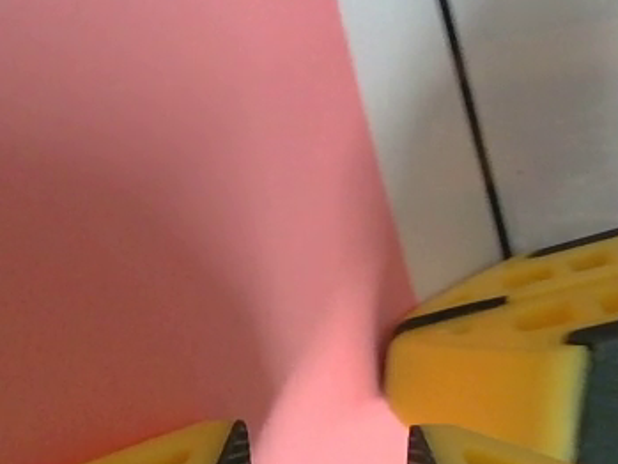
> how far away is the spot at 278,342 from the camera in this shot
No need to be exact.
5 in
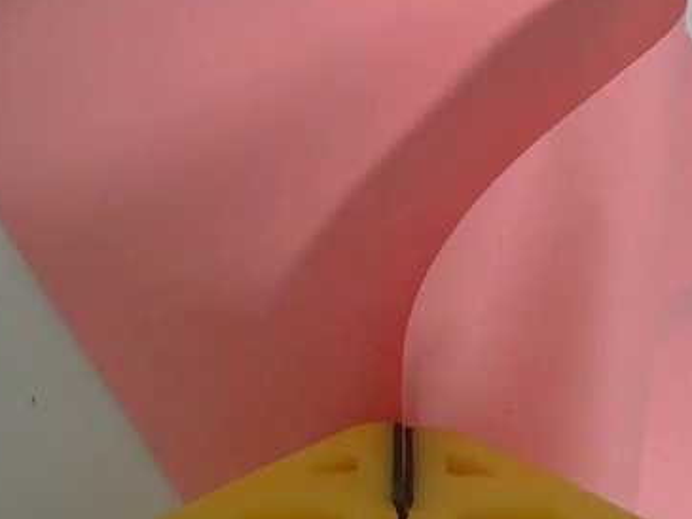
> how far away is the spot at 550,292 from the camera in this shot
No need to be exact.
4 in
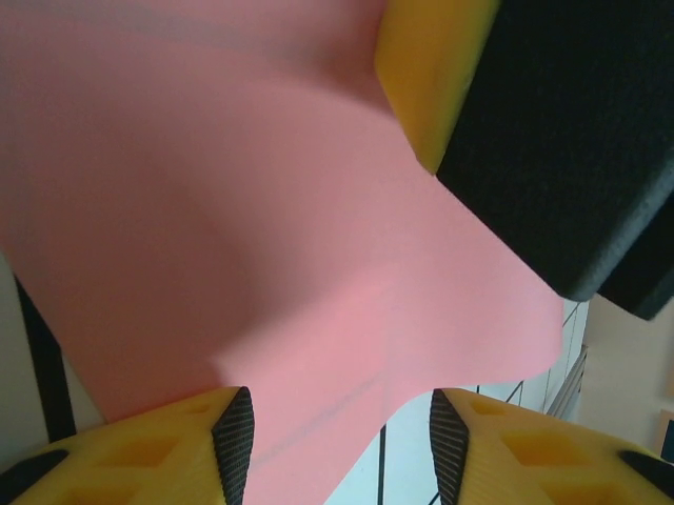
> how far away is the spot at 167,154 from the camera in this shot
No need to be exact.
3 in
